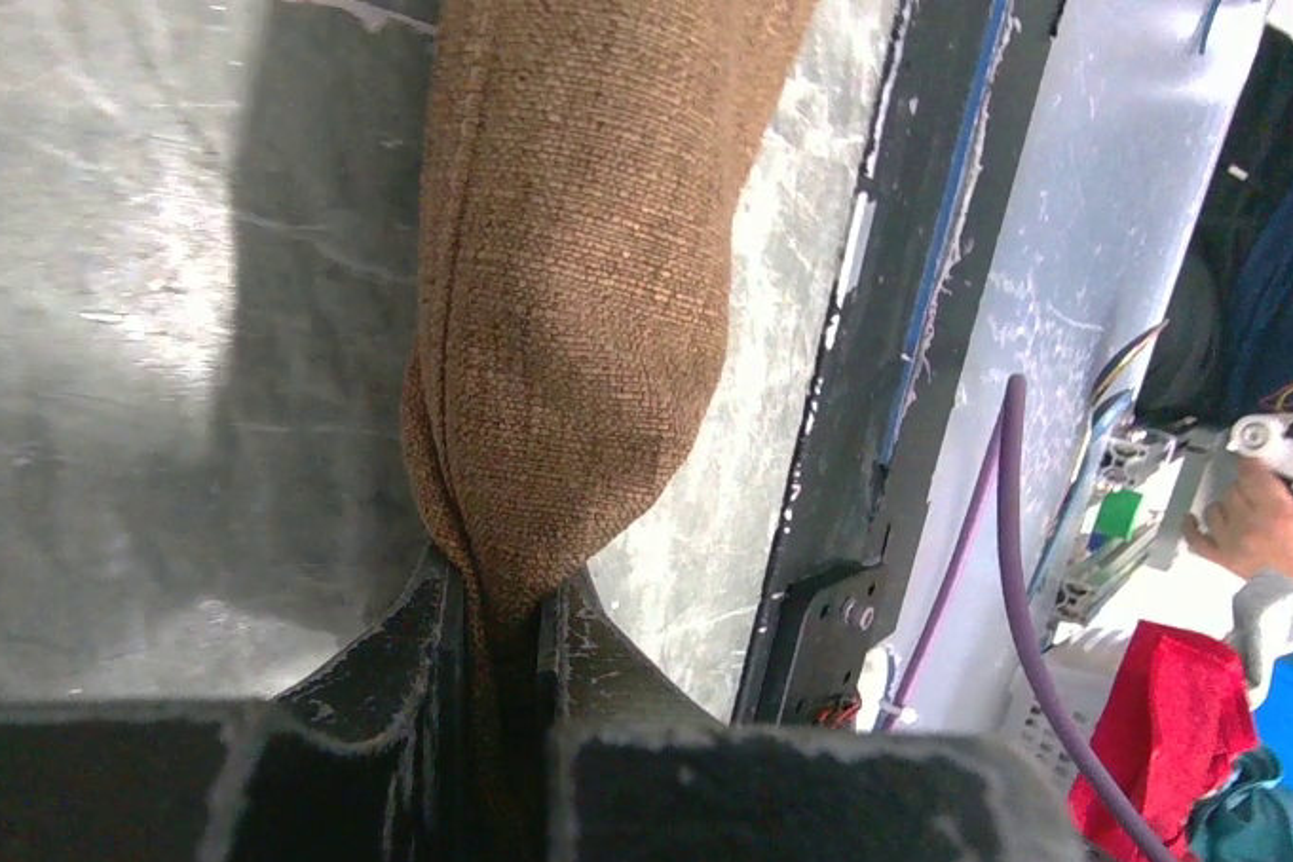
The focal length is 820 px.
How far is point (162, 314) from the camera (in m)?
0.119
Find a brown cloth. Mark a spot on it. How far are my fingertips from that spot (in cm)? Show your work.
Where the fingertips would meet: at (518, 557), depth ≈ 14.9 cm
Brown cloth: at (602, 95), depth ≈ 10.8 cm
Ahead = object depth − fingertip depth = 10.8 − 14.9 = -4.1 cm
Right of the fingertips ≈ 1.3 cm
Down from the fingertips ≈ -6.6 cm
Distance = √(ahead² + right² + down²) = √((-4.1)² + 1.3² + (-6.6)²) = 7.9 cm
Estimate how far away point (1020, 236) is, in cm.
35.1
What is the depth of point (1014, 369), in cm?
39.9
